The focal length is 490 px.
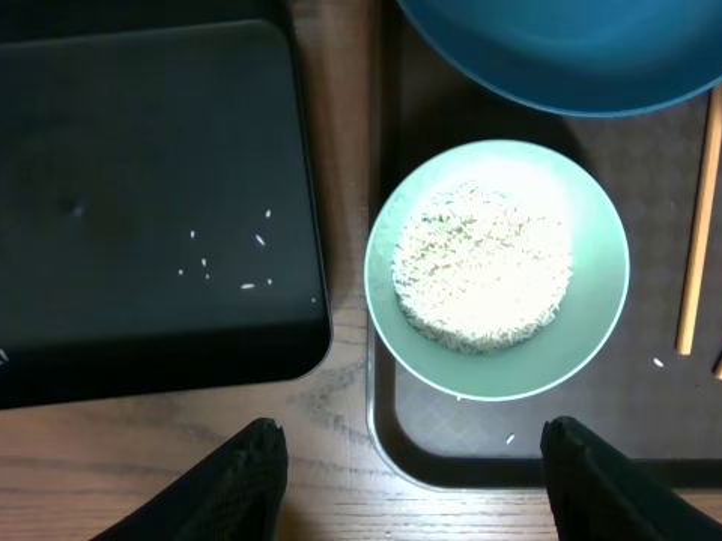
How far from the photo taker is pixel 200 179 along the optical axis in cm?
26.3

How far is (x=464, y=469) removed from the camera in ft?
0.913

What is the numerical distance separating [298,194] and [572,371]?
162 millimetres

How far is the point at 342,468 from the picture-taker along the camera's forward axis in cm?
29.0

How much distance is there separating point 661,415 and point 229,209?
269 millimetres

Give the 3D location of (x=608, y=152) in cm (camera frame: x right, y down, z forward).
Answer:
(13.0, -6.2, 24.4)

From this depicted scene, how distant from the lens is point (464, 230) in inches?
9.72

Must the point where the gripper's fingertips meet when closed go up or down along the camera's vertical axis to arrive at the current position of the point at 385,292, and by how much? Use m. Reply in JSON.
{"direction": "up", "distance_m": 0.023}

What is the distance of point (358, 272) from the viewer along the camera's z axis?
26.8cm

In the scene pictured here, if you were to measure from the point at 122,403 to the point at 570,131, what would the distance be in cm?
29.0

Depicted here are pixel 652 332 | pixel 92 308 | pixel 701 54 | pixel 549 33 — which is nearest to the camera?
pixel 701 54

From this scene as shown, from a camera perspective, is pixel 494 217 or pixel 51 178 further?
pixel 51 178

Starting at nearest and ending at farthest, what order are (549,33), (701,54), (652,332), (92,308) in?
(701,54)
(549,33)
(652,332)
(92,308)

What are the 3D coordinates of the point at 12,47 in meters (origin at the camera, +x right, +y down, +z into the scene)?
(-0.172, -0.111, 0.259)

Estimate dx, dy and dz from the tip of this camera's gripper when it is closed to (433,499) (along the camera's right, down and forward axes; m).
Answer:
(0.036, 0.105, 0.196)

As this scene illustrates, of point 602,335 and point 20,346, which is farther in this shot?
point 20,346

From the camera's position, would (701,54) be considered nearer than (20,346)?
Yes

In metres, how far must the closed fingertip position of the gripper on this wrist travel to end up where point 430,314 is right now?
0.160

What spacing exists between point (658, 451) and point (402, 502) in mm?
155

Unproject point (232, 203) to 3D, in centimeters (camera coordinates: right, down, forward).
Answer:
(-6.7, -3.5, 26.4)

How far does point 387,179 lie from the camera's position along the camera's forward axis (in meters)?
0.254

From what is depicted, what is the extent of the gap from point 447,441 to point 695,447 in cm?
14.8

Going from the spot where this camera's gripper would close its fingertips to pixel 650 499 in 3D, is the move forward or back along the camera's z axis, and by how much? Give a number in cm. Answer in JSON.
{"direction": "back", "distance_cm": 3.7}

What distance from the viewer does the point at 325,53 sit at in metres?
0.249

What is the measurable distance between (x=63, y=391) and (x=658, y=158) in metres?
0.340

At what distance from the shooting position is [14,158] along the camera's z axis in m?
0.269

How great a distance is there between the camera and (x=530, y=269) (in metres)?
0.248
